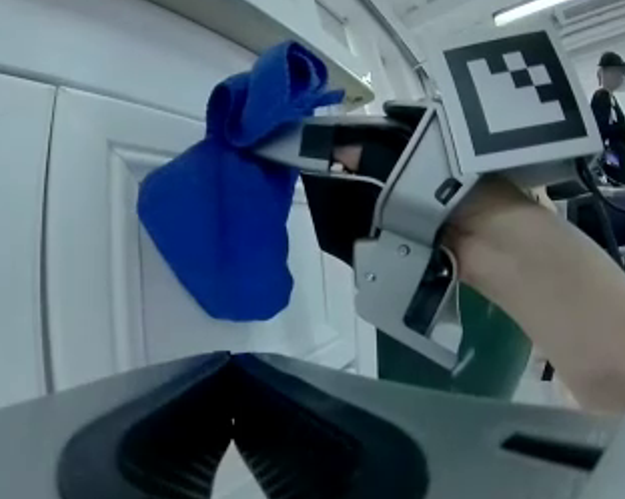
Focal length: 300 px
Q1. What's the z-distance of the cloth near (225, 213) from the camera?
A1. 16 centimeters

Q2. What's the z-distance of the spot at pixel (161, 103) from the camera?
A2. 16 centimeters

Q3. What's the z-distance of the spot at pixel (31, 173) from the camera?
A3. 10 centimeters

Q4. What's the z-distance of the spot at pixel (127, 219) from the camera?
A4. 15 centimeters

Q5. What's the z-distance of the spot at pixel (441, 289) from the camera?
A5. 15 centimeters

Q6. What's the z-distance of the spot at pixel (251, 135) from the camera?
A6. 15 centimeters

